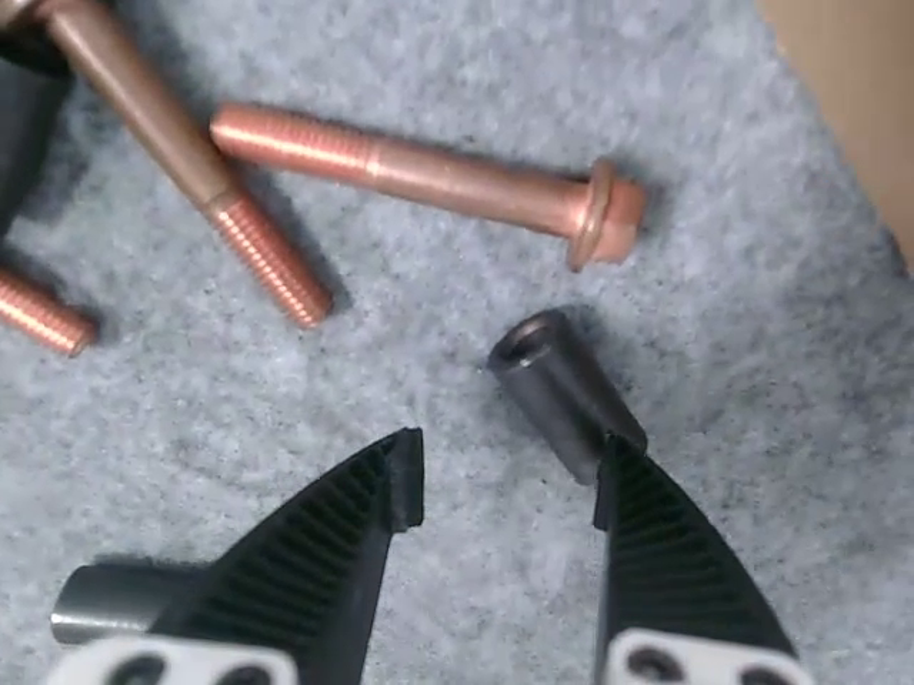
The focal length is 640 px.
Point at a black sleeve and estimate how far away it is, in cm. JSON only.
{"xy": [559, 393], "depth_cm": 12.2}
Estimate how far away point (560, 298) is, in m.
0.132
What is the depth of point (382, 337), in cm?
13.5
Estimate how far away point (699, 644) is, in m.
0.074
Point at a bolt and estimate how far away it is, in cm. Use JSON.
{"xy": [427, 173], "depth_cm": 11.2}
